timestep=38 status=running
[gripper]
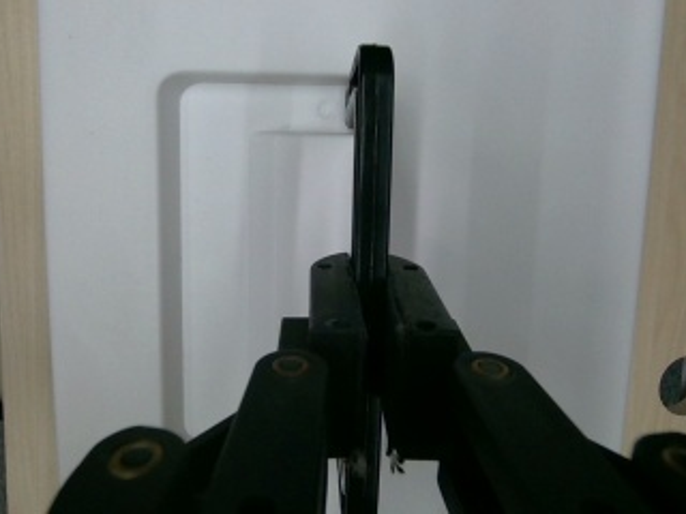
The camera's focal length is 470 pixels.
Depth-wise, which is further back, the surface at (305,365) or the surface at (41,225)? The surface at (41,225), it's more distant.
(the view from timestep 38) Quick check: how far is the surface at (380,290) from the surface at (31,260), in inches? ~11.5 inches
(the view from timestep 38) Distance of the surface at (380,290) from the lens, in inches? Roughly 3.8 inches.
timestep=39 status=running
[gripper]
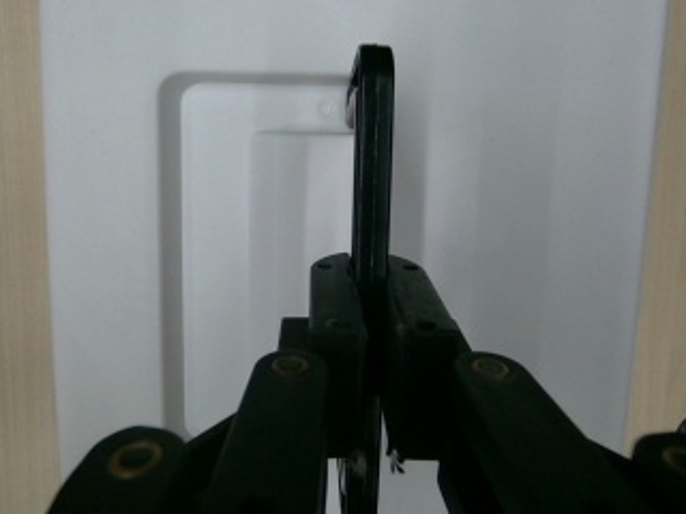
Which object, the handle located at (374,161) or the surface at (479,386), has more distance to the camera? Looks like the handle located at (374,161).
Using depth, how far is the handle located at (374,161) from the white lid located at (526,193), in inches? Around 10.2 inches.
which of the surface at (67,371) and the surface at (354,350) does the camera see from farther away The surface at (67,371) lies farther out.
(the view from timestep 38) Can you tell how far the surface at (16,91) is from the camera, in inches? Roughly 11.2 inches.
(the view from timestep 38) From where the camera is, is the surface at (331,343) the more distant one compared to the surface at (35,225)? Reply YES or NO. NO
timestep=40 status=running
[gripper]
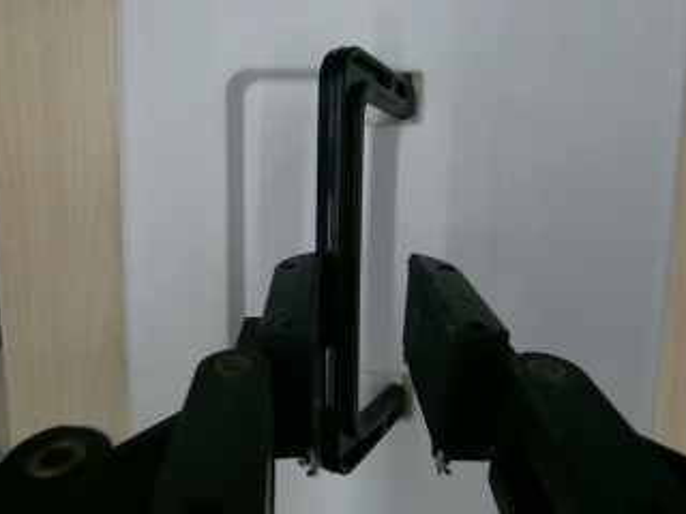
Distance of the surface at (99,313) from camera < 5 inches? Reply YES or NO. NO
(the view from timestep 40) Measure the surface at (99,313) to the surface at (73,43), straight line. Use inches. About 6.5 inches.
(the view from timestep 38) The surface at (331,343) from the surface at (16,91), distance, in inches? I get 12.5 inches.
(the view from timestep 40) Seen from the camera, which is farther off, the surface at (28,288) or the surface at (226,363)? I think the surface at (28,288).
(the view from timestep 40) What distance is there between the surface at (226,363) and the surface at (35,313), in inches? Roughly 11.0 inches in a straight line.
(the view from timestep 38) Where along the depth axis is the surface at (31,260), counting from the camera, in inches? It's roughly 11.6 inches from the lens.
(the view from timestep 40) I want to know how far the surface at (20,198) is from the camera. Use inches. Roughly 10.8 inches from the viewpoint.
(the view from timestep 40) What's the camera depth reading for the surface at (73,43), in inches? 10.5 inches or so.
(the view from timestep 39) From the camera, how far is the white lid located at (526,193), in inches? It's 12.7 inches away.
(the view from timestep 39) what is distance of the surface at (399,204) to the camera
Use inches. Around 12.2 inches.
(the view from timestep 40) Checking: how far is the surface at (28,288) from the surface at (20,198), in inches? I get 2.2 inches.
